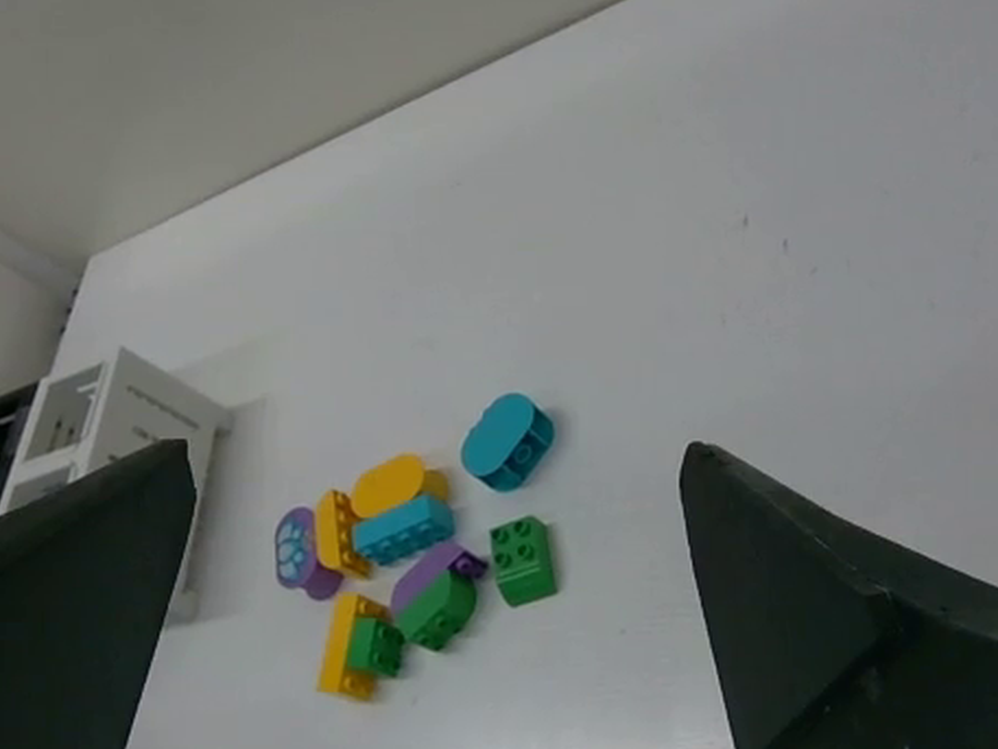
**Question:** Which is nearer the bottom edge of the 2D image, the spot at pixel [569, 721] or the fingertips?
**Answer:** the spot at pixel [569, 721]

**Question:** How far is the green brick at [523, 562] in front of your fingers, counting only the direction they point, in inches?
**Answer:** 6.3in

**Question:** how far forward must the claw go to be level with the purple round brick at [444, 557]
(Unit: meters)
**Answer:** 0.170m

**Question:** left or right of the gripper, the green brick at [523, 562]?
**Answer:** right

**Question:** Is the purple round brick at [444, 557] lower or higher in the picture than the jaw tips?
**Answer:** lower

